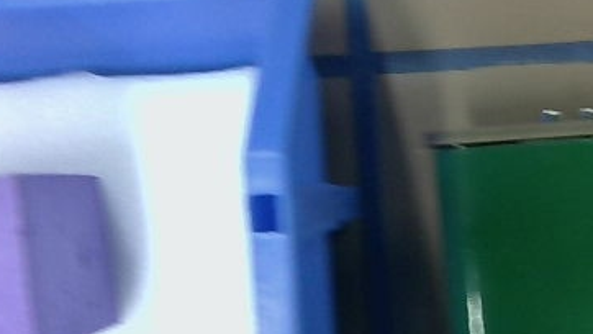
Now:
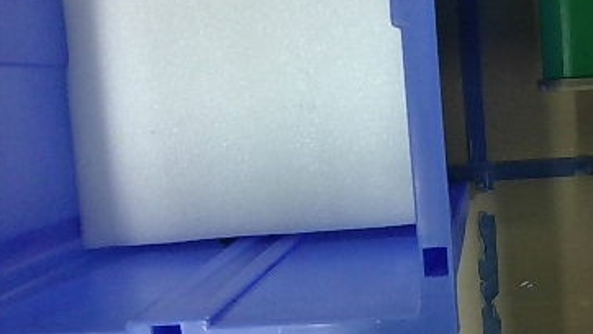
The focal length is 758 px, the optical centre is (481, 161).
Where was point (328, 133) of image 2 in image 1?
out of view
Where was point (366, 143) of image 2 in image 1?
out of view
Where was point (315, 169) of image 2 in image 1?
out of view
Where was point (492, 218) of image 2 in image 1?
out of view
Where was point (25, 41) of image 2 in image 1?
out of view
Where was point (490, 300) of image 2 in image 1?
out of view
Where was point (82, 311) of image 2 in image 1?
out of view
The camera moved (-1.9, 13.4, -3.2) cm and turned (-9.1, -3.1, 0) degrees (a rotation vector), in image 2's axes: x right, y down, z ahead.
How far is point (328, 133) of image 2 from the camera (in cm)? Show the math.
In image 1: out of view, so can't triangulate
Depth ≈ 35.9 cm
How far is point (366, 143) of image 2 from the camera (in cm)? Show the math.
In image 1: out of view, so can't triangulate
Depth ≈ 35.9 cm
